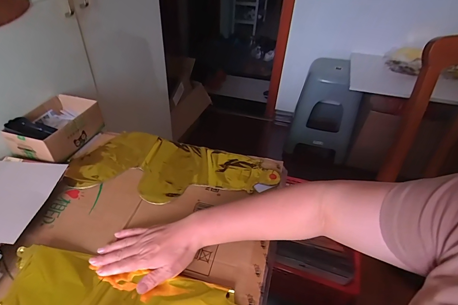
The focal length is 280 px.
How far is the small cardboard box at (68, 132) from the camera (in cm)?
67.7
